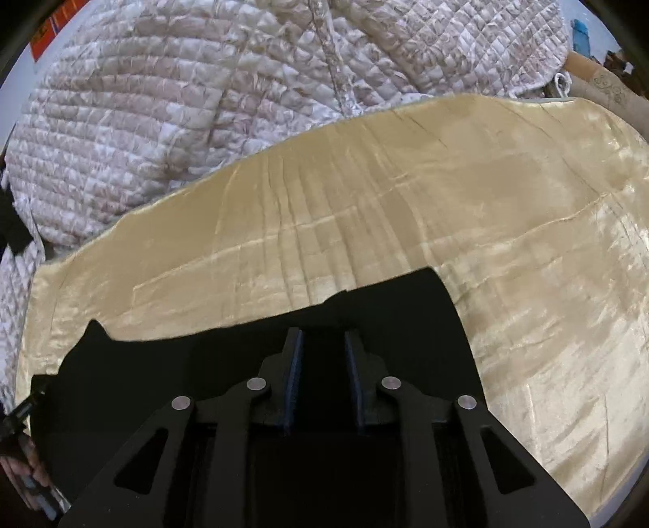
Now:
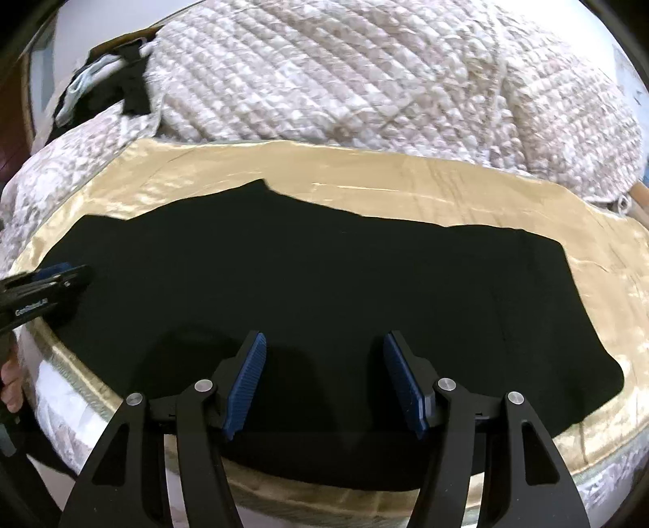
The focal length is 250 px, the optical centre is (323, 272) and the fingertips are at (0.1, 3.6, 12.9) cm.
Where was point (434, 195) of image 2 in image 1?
[250, 233]
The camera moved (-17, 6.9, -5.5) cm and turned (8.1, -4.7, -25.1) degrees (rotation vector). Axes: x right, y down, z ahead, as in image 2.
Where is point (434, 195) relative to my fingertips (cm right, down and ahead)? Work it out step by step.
Match in image 1: (250, 233)
Lens distortion: too large to triangulate
Estimated depth ≈ 27.1 cm
Right of the camera ≈ 13.5 cm
Down from the camera ≈ -9.3 cm
Offset = (right, down, depth) - fingertips = (13.5, -9.3, 27.1) - (0.1, 3.6, 12.9) = (13.4, -12.9, 14.2) cm
Between the fingers? no
